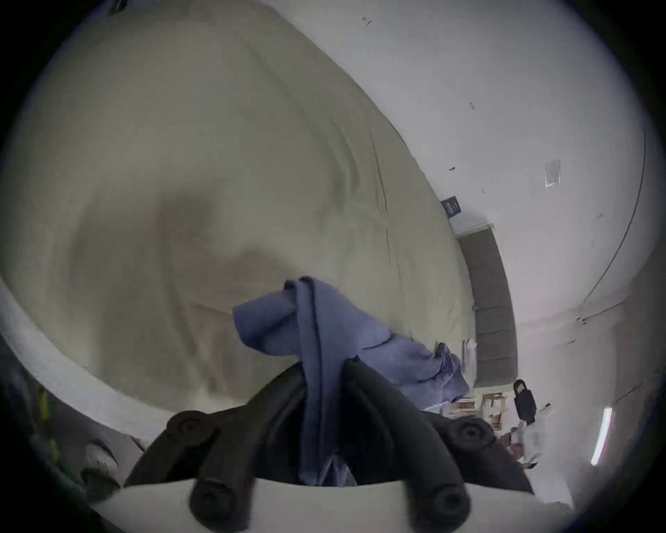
The depth gap between the surface at (360, 273) and the farther surface at (481, 291) is 29.2 inches.
Along the camera's viewing axis, the surface at (485, 360) is 32.4 inches out.
In this image, the depth of the surface at (396, 107) is roughly 30.0 inches.
Given the surface at (343, 250) and the surface at (347, 168), the farther one from the lens is the surface at (347, 168).
The 3D distance between the surface at (481, 291) and the surface at (396, 107) comes to 47.0 inches.
Seen from the camera, the surface at (315, 157) lies at a depth of 10.9 inches.
Between the surface at (485, 360) and the surface at (360, 273), the distance is 43.8 inches.
